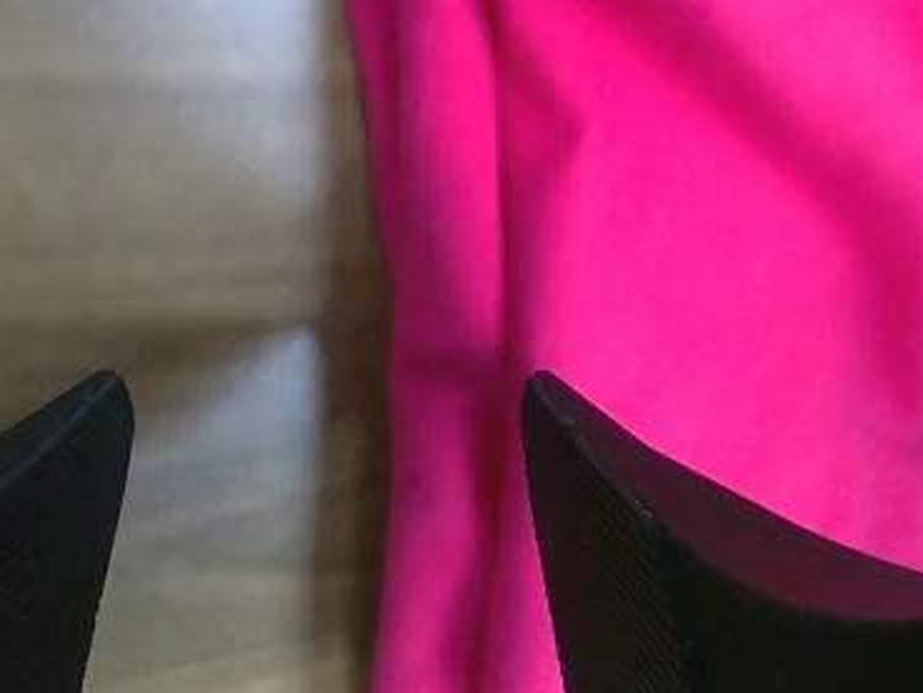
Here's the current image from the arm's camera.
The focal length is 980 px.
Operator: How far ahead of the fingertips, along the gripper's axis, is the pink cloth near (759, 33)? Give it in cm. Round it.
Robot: 5 centimetres
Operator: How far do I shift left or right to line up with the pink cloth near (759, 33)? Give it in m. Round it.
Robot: Right by 0.07 metres
